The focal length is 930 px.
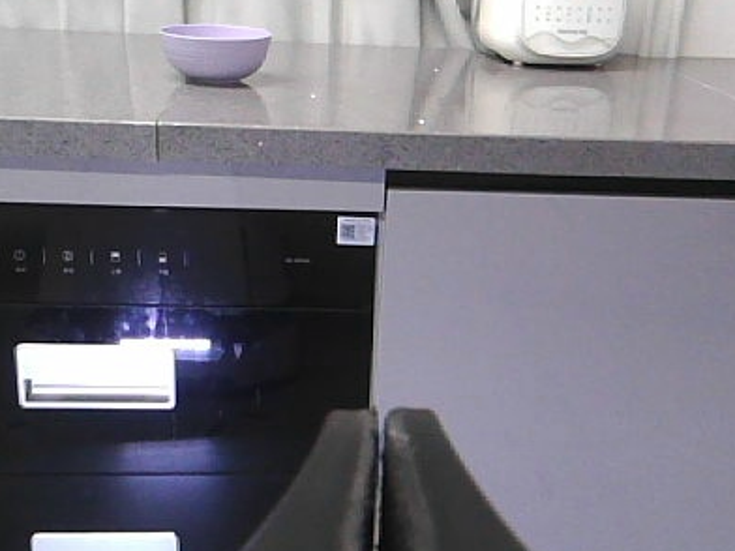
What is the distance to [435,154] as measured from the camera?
0.920m

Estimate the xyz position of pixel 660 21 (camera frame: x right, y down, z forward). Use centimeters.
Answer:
(47.6, -41.3, 149.6)

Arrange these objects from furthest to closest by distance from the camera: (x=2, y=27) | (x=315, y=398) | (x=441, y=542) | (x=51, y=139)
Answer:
1. (x=2, y=27)
2. (x=315, y=398)
3. (x=51, y=139)
4. (x=441, y=542)

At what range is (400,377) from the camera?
3.364 feet

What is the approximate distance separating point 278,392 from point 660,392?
1.401 ft

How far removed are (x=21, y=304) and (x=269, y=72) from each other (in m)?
0.435

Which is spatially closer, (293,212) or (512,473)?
(293,212)

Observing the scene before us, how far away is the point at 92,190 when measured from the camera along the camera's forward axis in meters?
0.930

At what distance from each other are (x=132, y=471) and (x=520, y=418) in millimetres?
438

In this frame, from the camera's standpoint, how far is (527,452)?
1.068 metres

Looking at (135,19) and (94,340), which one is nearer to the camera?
(94,340)

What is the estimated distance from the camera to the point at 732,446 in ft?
3.533

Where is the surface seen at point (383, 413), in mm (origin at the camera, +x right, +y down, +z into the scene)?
(18, 153, 1038)

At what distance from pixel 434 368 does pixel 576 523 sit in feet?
0.896

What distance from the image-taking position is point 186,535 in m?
1.091

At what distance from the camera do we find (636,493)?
109.6 cm

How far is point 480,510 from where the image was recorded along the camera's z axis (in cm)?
9.2

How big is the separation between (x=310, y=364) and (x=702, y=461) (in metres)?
0.470

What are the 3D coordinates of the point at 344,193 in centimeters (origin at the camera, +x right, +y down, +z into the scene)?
(-2.4, -8.3, 94.6)

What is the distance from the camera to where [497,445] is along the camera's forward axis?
106.2cm

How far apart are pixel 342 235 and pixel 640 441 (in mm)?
423

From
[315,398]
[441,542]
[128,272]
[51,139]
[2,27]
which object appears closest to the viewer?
[441,542]

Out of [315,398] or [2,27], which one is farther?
[2,27]
